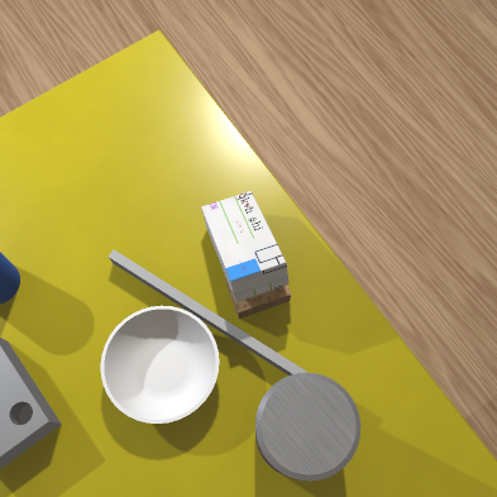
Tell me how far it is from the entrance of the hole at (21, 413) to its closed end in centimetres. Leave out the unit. 2.1
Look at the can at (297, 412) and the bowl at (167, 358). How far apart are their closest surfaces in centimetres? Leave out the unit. 4.4
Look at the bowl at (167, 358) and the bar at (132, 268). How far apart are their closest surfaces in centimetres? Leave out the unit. 0.7
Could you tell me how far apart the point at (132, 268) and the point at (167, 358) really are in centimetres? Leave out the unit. 8.9
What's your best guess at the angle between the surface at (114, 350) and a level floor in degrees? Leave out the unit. 56
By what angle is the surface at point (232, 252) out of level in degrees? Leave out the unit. 21
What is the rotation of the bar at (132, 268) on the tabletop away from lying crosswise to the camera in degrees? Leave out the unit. 33
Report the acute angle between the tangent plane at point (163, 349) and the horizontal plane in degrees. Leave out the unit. 0
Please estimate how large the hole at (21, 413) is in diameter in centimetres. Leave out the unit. 1.9
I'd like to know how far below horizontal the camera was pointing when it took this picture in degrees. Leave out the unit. 69
